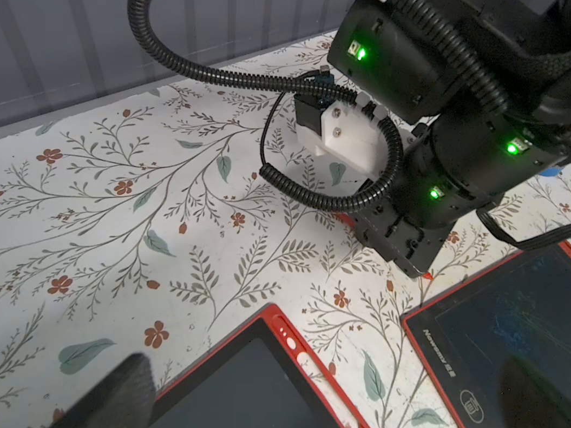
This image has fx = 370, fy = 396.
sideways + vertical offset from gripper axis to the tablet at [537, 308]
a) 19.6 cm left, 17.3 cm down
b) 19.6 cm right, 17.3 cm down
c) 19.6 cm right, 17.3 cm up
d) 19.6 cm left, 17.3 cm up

b

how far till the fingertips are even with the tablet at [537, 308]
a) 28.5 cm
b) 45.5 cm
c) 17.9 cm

c

